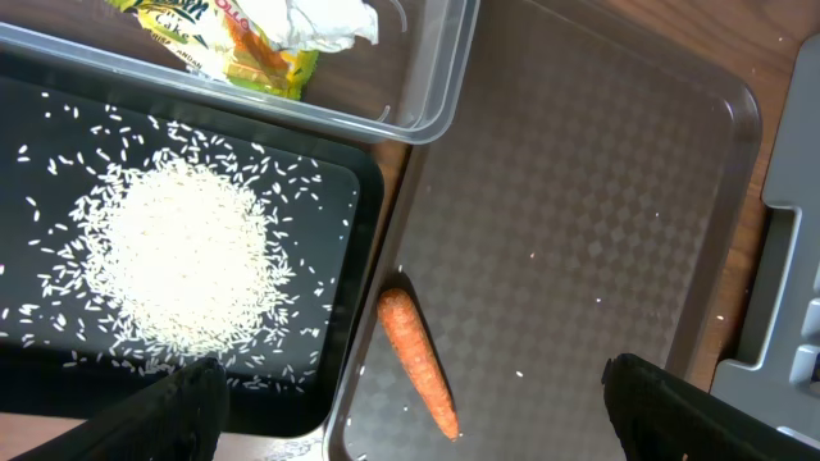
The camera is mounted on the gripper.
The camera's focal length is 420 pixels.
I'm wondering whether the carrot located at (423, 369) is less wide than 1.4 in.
Yes.
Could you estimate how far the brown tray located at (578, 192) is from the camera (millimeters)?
341 mm.
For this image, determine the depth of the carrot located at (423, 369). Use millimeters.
300 mm.
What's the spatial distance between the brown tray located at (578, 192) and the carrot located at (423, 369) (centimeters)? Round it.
19 cm.
